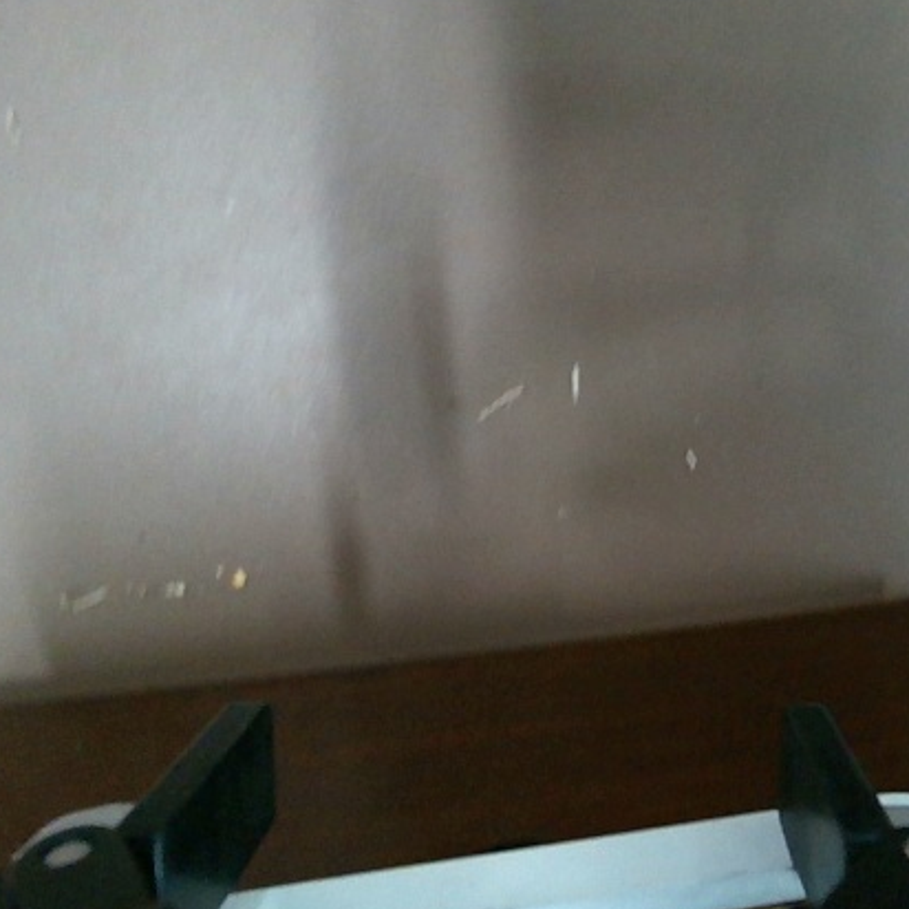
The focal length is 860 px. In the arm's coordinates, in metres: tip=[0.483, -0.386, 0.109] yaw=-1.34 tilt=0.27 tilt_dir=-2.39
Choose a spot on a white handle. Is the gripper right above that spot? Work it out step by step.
White handle: at (528, 868)
Going straight down, the gripper lands at: (494, 486)
Offset right in the picture ≈ -0.001 m
Offset up in the picture ≈ -0.035 m
Picture right, in the arm's axes = (cos(yaw), sin(yaw)) = (cos(-1.34), sin(-1.34)) = (0.229, -0.973)
Picture up, in the arm's axes = (-sin(yaw), cos(yaw)) = (0.973, 0.229)
Move = offset right × picture right + offset up × picture up = -0.001 × (0.229, -0.973) + (-0.035) × (0.973, 0.229) = (-0.034, -0.007) m
Goal = tip + move = (0.483, -0.386) + (-0.034, -0.007) = (0.449, -0.393) m
Length of the move = √((-0.034)² + (-0.007)²) = 0.035 m
Lined up (within 0.02 m)? 0.035 ≥ 0.02, so no
